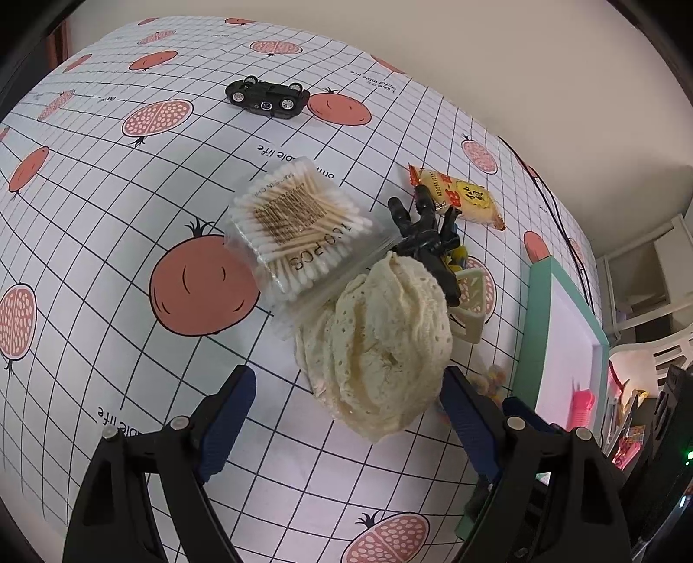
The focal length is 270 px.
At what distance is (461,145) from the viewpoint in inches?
10.82

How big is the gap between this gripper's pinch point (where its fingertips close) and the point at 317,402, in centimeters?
3.0

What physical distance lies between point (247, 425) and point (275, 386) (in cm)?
2.8

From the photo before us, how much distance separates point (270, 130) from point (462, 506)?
1.140ft

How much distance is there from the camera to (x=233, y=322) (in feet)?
0.458

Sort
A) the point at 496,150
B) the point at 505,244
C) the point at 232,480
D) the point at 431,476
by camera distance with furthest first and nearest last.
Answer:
the point at 496,150 → the point at 505,244 → the point at 431,476 → the point at 232,480

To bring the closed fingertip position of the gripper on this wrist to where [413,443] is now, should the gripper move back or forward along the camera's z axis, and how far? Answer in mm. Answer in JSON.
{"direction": "forward", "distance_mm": 25}

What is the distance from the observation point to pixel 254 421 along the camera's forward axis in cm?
12.9

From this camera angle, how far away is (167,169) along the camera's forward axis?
14.6cm

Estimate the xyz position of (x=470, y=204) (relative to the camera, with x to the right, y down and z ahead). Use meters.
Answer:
(0.107, -0.082, 0.198)

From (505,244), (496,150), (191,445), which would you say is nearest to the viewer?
(191,445)

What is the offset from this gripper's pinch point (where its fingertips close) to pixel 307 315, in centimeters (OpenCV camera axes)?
(-1.9, -2.7, 0.5)

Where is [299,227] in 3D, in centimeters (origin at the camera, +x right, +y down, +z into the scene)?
(-2.4, -3.9, 13.6)

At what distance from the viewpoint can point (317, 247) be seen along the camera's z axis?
137 mm

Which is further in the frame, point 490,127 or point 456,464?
point 490,127

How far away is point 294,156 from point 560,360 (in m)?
0.349

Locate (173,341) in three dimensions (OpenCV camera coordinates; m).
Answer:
(-0.095, 0.022, 0.125)

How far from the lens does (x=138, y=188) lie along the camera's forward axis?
135 mm

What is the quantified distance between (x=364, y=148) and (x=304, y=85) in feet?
0.378

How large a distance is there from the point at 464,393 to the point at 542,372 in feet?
0.490

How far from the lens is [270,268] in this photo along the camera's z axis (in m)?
0.128

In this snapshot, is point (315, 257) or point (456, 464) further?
point (456, 464)

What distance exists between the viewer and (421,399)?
0.345 feet

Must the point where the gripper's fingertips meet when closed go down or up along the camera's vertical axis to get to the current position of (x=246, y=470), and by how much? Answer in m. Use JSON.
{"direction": "down", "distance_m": 0.060}

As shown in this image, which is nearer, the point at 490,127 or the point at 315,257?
the point at 315,257

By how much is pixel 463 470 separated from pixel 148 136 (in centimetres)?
37.2

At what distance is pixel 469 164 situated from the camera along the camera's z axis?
0.265 metres
